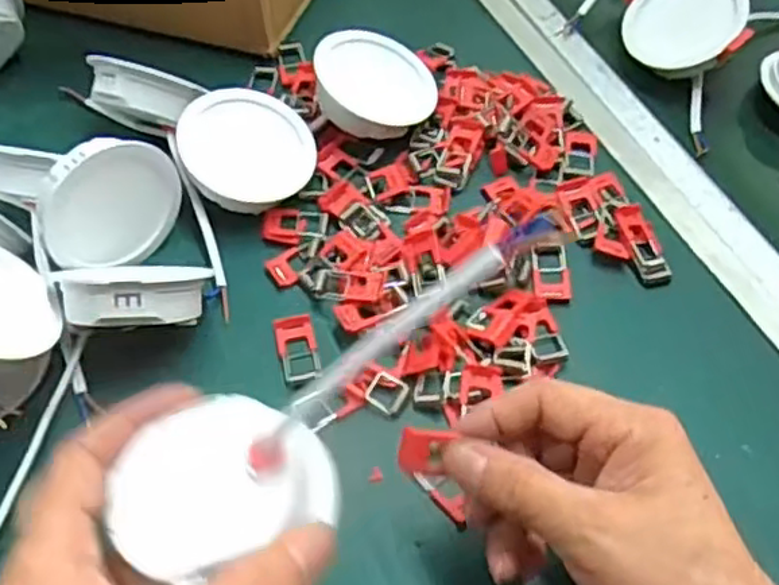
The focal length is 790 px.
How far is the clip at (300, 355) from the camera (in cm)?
38.2
